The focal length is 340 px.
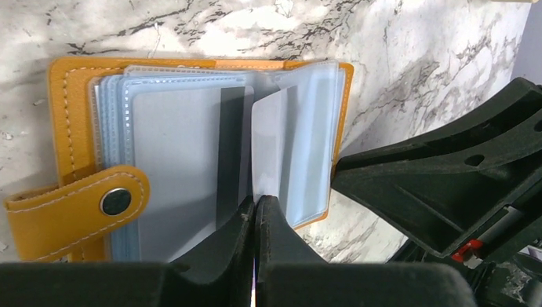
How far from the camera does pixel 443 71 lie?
0.320 meters

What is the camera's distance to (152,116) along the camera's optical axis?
11.8 cm

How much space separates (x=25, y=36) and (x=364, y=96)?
0.626 ft

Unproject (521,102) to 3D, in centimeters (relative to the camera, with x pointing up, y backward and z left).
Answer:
(2.8, -18.3, -13.7)

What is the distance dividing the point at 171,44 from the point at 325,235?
182 mm

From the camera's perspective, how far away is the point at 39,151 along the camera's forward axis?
106 millimetres

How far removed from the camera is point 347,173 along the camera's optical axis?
0.209 metres

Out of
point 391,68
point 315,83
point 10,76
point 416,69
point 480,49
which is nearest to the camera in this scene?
point 10,76

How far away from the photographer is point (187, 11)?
4.97 inches

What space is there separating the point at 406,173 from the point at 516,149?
54 mm

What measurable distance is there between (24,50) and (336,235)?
0.749 ft

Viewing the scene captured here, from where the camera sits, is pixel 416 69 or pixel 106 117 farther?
pixel 416 69

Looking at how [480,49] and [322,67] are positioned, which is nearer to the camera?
[322,67]

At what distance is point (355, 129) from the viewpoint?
23.6cm

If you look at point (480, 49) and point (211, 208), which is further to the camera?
point (480, 49)

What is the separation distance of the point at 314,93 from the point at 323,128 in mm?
22

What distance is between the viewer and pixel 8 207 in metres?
0.091

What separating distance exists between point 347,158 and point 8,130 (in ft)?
0.573

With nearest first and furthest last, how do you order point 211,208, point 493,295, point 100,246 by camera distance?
point 100,246
point 211,208
point 493,295

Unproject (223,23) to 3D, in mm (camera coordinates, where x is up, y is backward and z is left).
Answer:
(53, -138, 19)

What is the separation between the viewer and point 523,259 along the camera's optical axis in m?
0.354

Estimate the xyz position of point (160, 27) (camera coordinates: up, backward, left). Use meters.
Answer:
(0.045, -0.121, 0.039)

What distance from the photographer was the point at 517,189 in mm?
170
